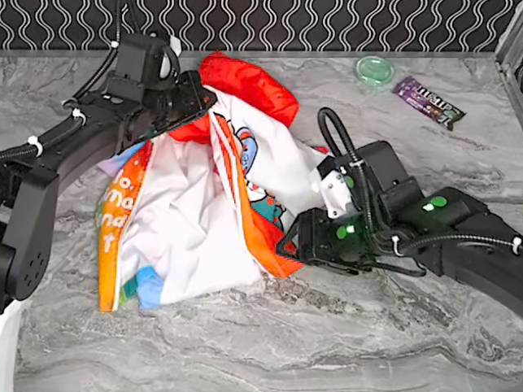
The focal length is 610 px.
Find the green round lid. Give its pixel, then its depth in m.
(377, 74), 1.180 m
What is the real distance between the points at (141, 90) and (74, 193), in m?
0.311
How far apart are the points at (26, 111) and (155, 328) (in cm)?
48.3
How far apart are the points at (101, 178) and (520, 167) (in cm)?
73.2
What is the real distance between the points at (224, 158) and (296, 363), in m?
0.314
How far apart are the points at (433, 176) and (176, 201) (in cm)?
45.4
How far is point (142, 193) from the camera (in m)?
0.991
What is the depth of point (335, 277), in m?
0.931
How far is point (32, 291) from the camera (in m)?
0.588
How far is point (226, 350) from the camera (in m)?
0.861
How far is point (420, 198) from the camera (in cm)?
66.7
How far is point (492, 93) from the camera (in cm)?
116.3
